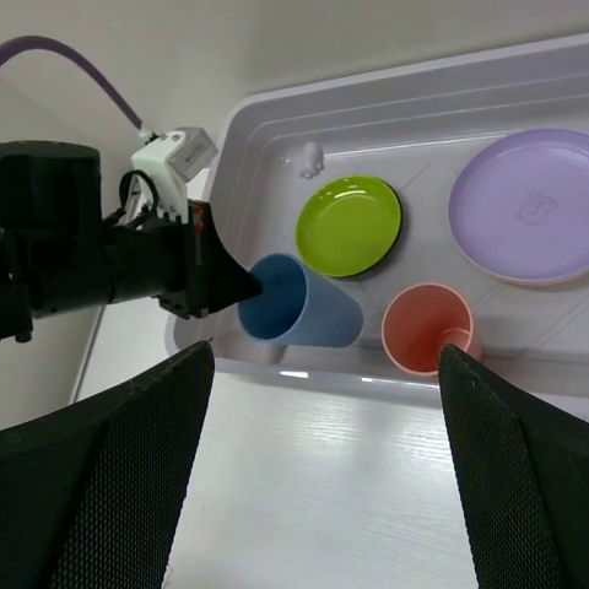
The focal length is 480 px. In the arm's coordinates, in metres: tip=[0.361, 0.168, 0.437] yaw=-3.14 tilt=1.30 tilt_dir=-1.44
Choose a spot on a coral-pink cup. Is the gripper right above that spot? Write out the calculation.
Coral-pink cup: pixel (428, 318)
Spot straight below the gripper: (511, 451)
Offset right in the image ~ -0.059 m
Offset up in the image ~ 0.131 m
Image right, in the arm's axes = (cos(yaw), sin(yaw)) = (cos(-3.14), sin(-3.14)) = (-1.000, -0.002)
Image up, in the arm's axes = (-sin(yaw), cos(yaw)) = (0.002, -1.000)
Move = offset right * image right + offset up * image up = -0.059 * (-1.000, -0.002) + 0.131 * (0.002, -1.000) = (0.059, -0.131) m
New position = tip + move = (0.361, 0.168) + (0.059, -0.131) = (0.420, 0.037) m
Distance to move = sqrt(0.059**2 + (-0.131)**2) = 0.144 m
Lined up (within 0.02 m)? 0.144 >= 0.02, so no
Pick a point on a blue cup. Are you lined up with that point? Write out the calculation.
Blue cup: pixel (317, 319)
Spot straight below the gripper: (511, 451)
Offset right in the image ~ -0.138 m
Offset up in the image ~ 0.110 m
Image right, in the arm's axes = (cos(yaw), sin(yaw)) = (cos(-3.14), sin(-3.14)) = (-1.000, -0.002)
Image up, in the arm's axes = (-sin(yaw), cos(yaw)) = (0.002, -1.000)
Move = offset right * image right + offset up * image up = -0.138 * (-1.000, -0.002) + 0.110 * (0.002, -1.000) = (0.138, -0.110) m
New position = tip + move = (0.361, 0.168) + (0.138, -0.110) = (0.499, 0.058) m
Distance to move = sqrt(0.138**2 + (-0.110)**2) = 0.176 m
Lined up (within 0.02 m)? 0.176 >= 0.02, so no
